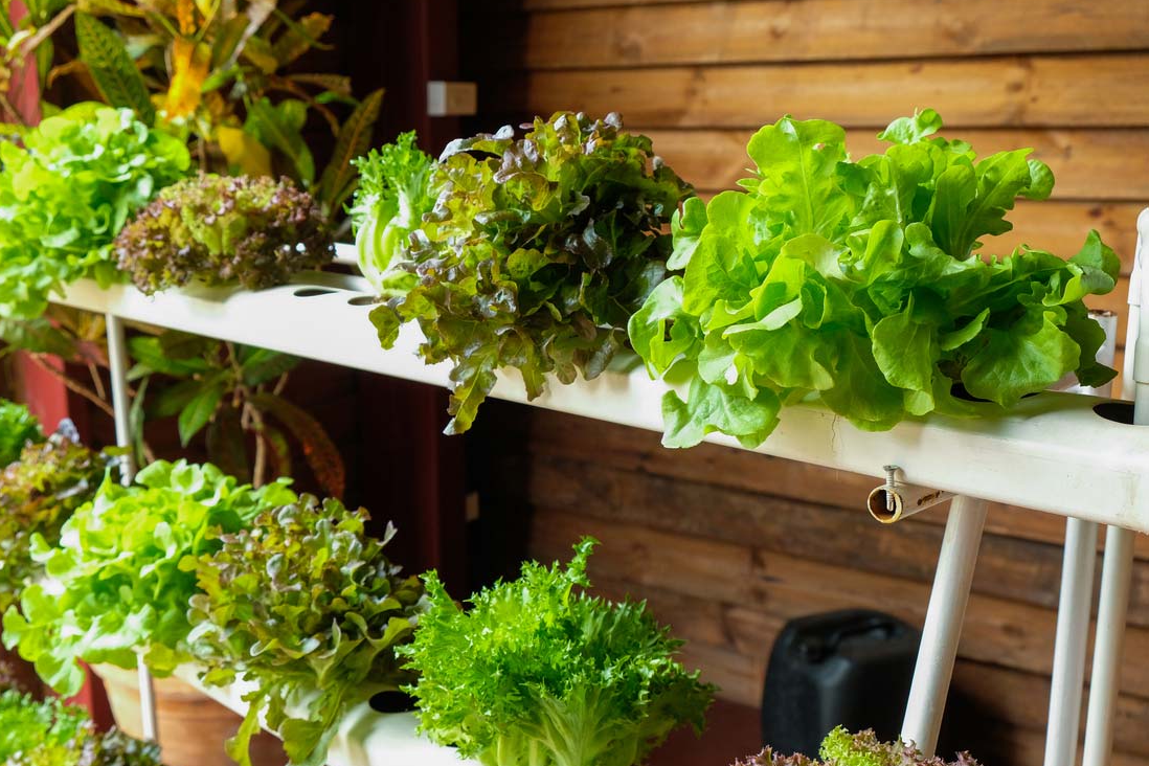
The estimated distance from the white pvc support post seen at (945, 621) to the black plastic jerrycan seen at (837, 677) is 5.6 ft.
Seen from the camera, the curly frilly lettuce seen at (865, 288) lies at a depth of 3.4 ft.
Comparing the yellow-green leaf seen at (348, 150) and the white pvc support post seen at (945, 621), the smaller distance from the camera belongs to the white pvc support post.
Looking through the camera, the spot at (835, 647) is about 9.3 ft away.
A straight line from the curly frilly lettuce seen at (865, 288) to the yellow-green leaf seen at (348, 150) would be 5.1 ft long.
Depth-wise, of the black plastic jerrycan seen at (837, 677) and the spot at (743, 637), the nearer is the black plastic jerrycan seen at (837, 677).
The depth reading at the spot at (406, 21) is 10.0 ft.
